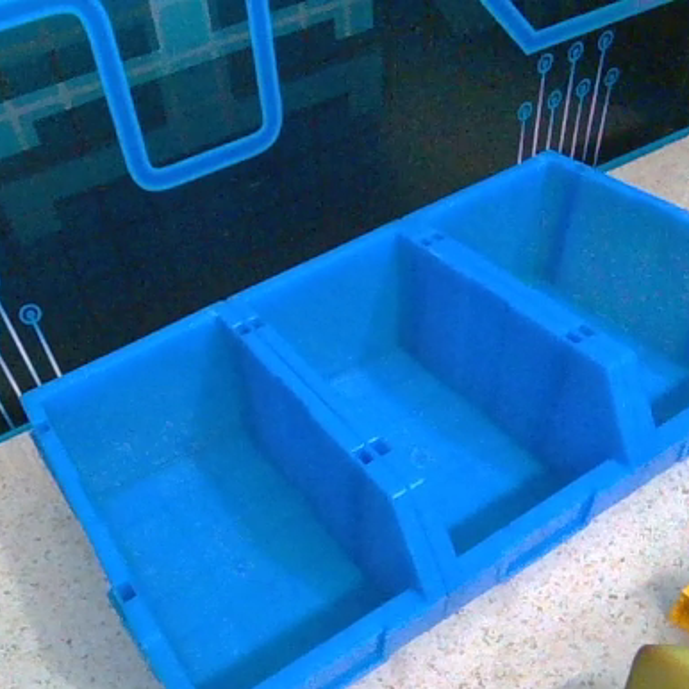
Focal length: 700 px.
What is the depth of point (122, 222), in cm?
54.2
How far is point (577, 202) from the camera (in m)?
0.545
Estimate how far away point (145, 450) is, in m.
0.509
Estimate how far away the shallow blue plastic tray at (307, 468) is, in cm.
47.8
